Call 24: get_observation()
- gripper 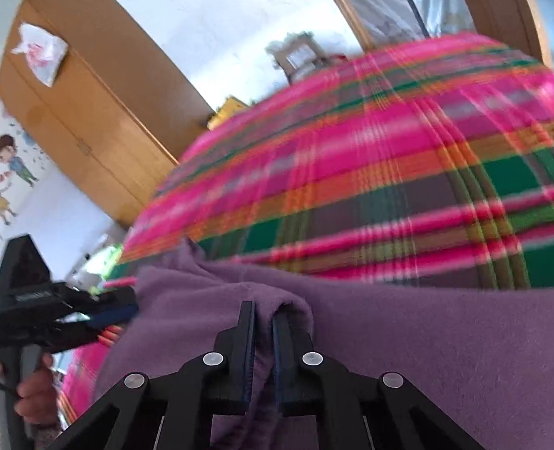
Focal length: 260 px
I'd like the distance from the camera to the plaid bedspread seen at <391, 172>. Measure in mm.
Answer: 185 millimetres
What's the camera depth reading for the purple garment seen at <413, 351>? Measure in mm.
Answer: 87 millimetres
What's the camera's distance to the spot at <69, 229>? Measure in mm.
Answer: 1252 millimetres
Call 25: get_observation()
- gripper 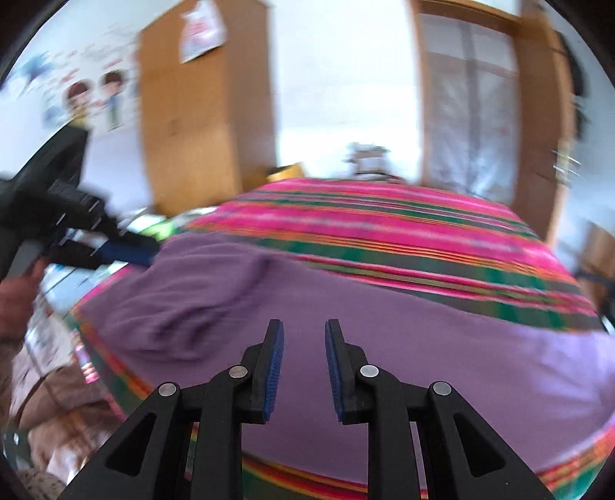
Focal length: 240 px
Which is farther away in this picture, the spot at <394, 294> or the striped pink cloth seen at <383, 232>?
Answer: The striped pink cloth seen at <383, 232>
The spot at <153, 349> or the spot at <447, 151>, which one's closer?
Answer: The spot at <153, 349>
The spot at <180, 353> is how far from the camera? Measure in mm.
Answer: 169 millimetres
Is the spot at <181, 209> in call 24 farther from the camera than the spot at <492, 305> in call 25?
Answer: Yes
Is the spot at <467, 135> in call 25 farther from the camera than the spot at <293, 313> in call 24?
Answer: Yes
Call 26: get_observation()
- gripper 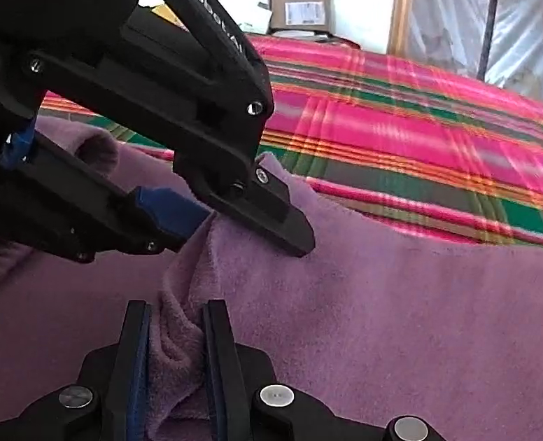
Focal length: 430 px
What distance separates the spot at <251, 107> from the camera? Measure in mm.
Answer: 116 millimetres
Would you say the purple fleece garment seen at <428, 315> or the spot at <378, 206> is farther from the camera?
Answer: The spot at <378, 206>
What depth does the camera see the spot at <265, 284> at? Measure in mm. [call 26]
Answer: 147 millimetres
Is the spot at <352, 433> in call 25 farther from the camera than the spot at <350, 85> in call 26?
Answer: No
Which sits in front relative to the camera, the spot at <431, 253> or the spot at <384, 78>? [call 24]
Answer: The spot at <431, 253>
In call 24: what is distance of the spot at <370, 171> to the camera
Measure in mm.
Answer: 199 millimetres
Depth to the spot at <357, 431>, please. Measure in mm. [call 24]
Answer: 44 millimetres
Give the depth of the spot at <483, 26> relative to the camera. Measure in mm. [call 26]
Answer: 1549 millimetres
